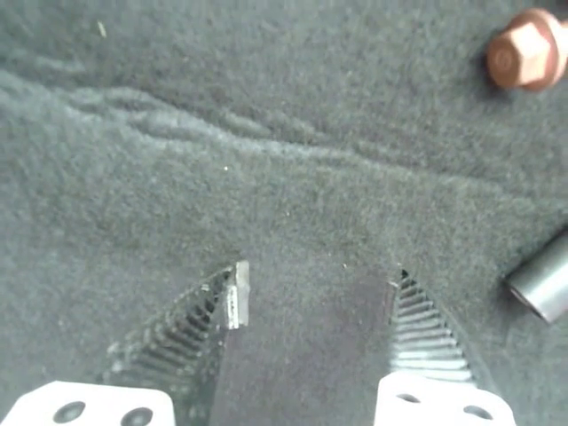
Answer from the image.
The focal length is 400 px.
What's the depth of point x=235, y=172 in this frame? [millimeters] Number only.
123
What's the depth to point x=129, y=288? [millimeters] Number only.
132
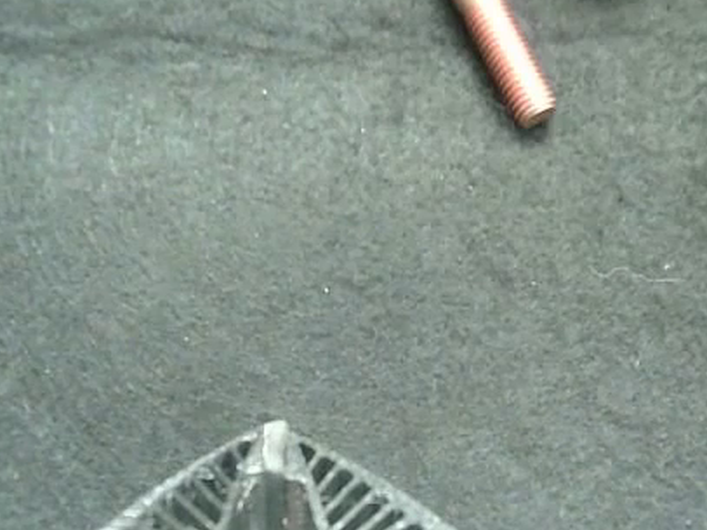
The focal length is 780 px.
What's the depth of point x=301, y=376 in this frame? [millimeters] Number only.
148
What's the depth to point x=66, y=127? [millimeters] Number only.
164
